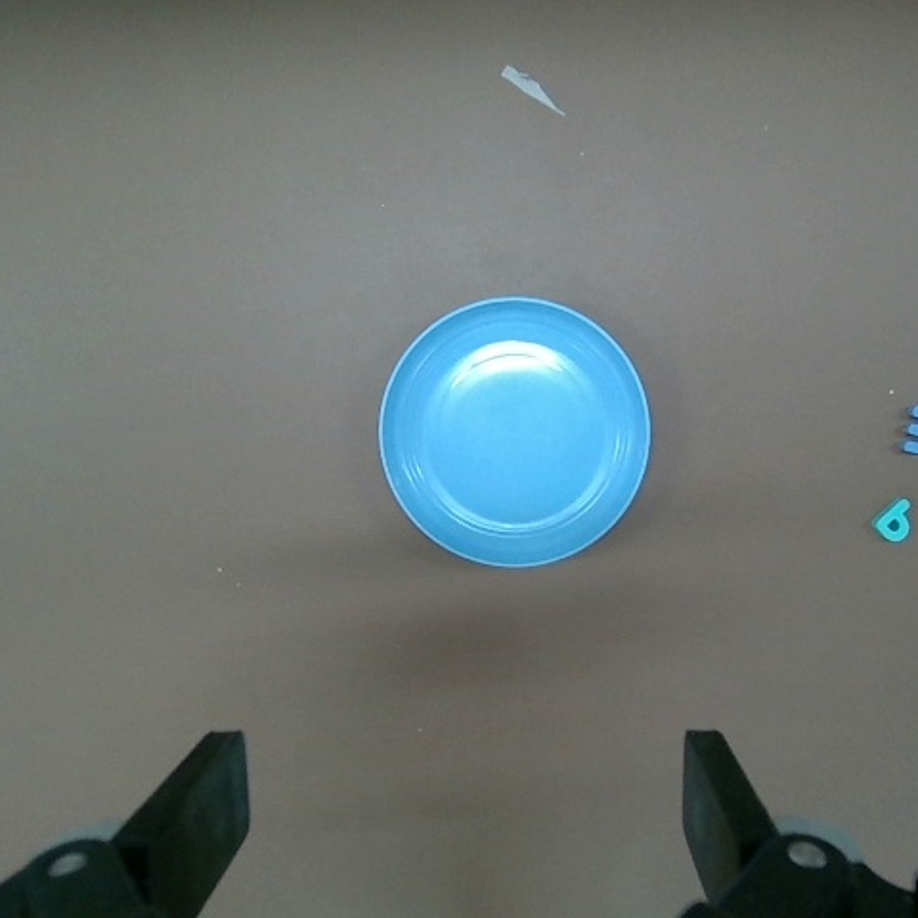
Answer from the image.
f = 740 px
[request] Robot, how far forward along the tool axis is the blue plate at pixel 515,410 from your fingertips? Give it in mm. Roughly is fine.
[reply] 401 mm
[request] How far to the left or right of where the gripper is pointing is the blue plate at pixel 515,410? Give it in mm. Roughly is fine.
[reply] 10 mm right
[request] Relative to the claw's center line in the wrist camera, how far up or down is the blue plate at pixel 515,410? Give it in mm. Roughly is fine.
[reply] 70 mm up
